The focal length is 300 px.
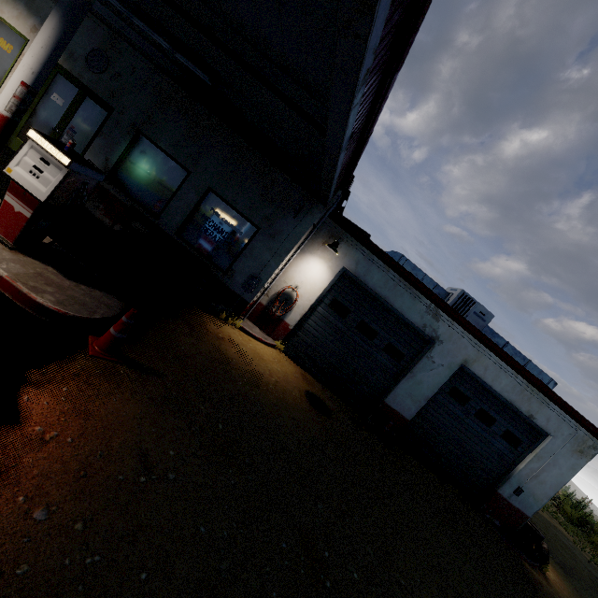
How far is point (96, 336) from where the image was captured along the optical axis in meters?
4.19

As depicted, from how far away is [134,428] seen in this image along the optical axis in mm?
3301

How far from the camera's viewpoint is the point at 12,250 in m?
4.10

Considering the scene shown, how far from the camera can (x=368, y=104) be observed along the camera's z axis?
3.52 meters

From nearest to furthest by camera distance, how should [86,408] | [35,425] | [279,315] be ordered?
[35,425]
[86,408]
[279,315]

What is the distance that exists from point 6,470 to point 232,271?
613cm

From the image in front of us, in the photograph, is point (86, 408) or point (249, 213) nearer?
point (86, 408)

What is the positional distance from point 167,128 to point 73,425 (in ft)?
24.6

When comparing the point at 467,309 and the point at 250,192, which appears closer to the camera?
the point at 250,192

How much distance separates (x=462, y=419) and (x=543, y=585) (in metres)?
4.52

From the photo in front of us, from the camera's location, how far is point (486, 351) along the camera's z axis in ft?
29.1

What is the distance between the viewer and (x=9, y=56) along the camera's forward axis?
7707mm

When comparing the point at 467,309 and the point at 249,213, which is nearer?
the point at 249,213

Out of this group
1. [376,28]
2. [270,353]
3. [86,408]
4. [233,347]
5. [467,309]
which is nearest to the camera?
[376,28]

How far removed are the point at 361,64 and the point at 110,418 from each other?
404 centimetres

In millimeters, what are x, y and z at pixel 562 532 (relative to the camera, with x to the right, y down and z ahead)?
(18732, 16544, 21219)

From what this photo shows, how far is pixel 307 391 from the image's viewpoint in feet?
26.5

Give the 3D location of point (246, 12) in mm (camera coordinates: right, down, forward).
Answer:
(-579, -3141, 3279)

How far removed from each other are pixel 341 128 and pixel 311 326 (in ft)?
21.3

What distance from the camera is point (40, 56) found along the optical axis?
3.95 metres

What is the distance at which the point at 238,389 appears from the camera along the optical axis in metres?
5.54

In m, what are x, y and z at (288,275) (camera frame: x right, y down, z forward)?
(-0.32, -0.71, 8.88)

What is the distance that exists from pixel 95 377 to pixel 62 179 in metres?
2.59
